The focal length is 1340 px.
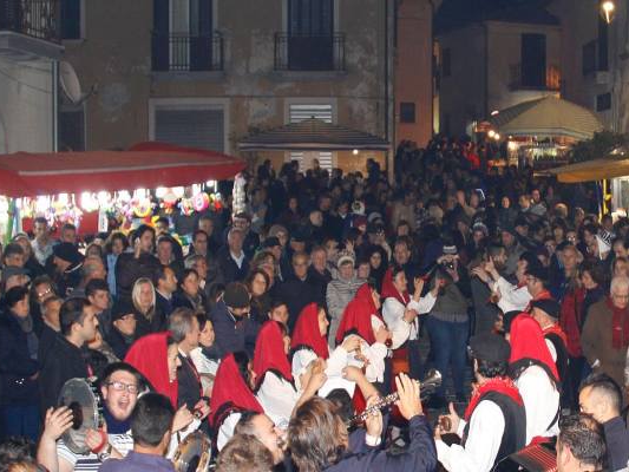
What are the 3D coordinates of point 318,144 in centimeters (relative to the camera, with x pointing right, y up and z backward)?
(6, 163, -2391)

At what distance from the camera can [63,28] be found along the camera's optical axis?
107 ft

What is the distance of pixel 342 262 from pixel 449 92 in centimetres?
4388

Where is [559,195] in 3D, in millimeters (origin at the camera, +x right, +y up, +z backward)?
(4936, 819, -26918)

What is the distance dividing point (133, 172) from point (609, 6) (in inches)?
511

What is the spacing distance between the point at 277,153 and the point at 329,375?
2295 cm

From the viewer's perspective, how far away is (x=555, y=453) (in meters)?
6.54

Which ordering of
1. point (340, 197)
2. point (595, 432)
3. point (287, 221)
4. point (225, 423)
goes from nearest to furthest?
point (595, 432), point (225, 423), point (287, 221), point (340, 197)

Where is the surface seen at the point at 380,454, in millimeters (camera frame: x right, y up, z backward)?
(299, -990, -6057)

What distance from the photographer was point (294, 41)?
3216cm

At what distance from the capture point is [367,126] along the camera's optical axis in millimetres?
32370

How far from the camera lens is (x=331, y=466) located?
599cm

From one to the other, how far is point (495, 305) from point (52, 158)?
5782 mm

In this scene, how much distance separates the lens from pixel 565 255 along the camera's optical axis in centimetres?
1428

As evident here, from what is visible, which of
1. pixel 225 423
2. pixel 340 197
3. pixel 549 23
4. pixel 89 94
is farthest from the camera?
pixel 549 23

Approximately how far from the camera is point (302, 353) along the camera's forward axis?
9938 mm

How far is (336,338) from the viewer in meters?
11.5

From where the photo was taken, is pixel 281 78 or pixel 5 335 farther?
pixel 281 78

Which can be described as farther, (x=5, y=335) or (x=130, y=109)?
(x=130, y=109)

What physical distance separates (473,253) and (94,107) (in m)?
17.3

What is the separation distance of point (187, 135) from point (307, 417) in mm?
26708

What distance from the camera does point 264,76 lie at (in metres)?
32.3

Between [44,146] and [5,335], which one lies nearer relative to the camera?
[5,335]
